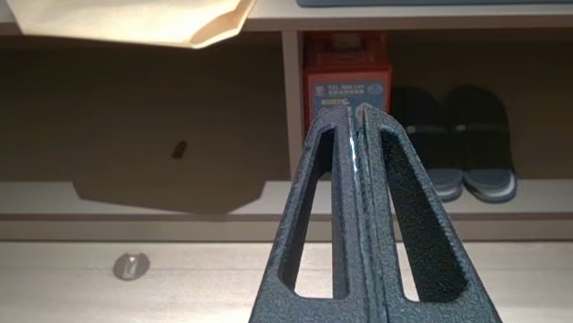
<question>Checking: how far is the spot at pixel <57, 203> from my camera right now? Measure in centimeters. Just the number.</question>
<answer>99</answer>
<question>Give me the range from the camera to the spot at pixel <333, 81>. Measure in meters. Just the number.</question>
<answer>0.90</answer>
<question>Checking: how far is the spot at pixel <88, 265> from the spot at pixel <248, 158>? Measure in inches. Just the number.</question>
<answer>13</answer>
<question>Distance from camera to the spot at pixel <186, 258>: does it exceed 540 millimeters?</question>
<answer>Yep</answer>
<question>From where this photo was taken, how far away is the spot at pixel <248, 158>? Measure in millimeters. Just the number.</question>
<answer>1036</answer>
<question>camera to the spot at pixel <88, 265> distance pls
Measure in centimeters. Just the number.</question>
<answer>98</answer>
